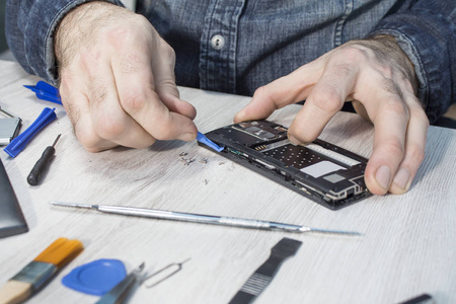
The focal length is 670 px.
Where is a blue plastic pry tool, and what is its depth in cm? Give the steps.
Location: (95, 277)
Endpoints: (63, 284), (126, 271)
Size in pixels = sqrt((126 - 63)^2 + (284 - 271)^2) = 64 px
Actual size ≈ 3.2 cm
Distance = focal length * actual size / size in pixels = 670 * 3.2 / 64 = 33.5 cm
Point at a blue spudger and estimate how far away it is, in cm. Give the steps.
Location: (30, 132)
Endpoints: (8, 154), (55, 108)
Size in pixels = sqrt((55 - 8)^2 + (154 - 108)^2) = 66 px
Actual size ≈ 4.5 cm
Distance = focal length * actual size / size in pixels = 670 * 4.5 / 66 = 45.7 cm
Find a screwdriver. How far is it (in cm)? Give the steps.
Location: (42, 164)
Endpoints: (30, 184), (60, 134)
Size in pixels = sqrt((60 - 30)^2 + (184 - 134)^2) = 58 px
Actual size ≈ 3.6 cm
Distance = focal length * actual size / size in pixels = 670 * 3.6 / 58 = 41.6 cm
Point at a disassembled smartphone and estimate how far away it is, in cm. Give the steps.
Location: (295, 161)
Endpoints: (212, 131), (370, 194)
Size in pixels = sqrt((370 - 212)^2 + (194 - 131)^2) = 170 px
Actual size ≈ 10.6 cm
Distance = focal length * actual size / size in pixels = 670 * 10.6 / 170 = 41.8 cm
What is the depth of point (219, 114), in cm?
51.6
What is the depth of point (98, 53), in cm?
43.7
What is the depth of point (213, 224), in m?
0.366
